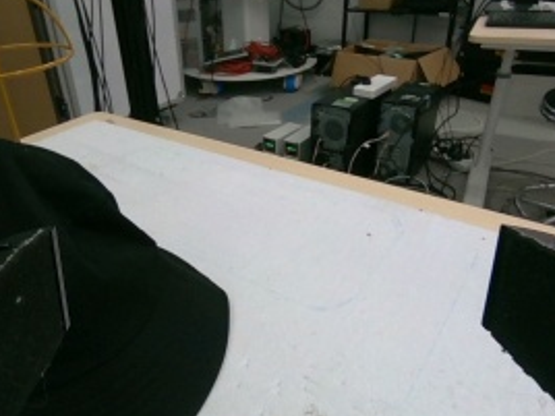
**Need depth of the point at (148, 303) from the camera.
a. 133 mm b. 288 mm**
b

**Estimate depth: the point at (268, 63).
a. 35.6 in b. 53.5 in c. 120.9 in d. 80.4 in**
c

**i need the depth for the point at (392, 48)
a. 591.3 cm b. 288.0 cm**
b

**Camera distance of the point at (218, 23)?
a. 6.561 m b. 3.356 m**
b

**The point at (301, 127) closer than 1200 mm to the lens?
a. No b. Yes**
a

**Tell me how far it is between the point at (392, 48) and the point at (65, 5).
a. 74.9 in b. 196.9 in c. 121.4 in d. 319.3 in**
a

